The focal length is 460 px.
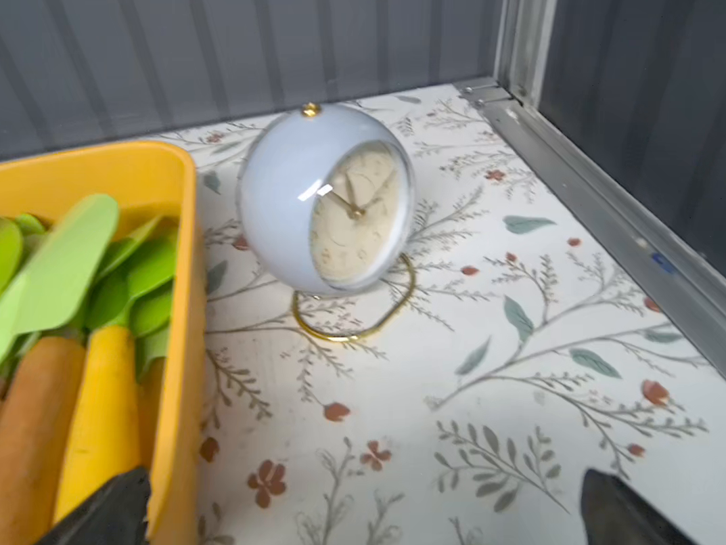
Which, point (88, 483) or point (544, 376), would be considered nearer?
point (88, 483)

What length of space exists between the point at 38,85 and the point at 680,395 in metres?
0.531

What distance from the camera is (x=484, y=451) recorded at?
19.8cm

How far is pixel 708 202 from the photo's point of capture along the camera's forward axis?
0.304m

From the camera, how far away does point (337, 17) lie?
1.394 feet

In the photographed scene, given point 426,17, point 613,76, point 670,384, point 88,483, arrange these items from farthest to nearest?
point 426,17 → point 613,76 → point 670,384 → point 88,483

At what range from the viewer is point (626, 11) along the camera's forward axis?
0.337 meters

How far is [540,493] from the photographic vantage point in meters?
0.186

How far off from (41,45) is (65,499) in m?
0.399

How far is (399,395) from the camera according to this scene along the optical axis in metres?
0.219

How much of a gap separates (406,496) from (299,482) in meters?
0.045

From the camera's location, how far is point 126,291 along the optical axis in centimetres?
21.0

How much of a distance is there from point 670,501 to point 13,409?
0.246m

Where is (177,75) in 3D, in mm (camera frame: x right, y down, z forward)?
(-179, -178, 430)

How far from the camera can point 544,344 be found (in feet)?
0.767

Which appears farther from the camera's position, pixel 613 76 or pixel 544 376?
pixel 613 76

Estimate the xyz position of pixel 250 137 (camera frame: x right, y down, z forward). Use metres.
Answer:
(-0.101, -0.113, 0.402)
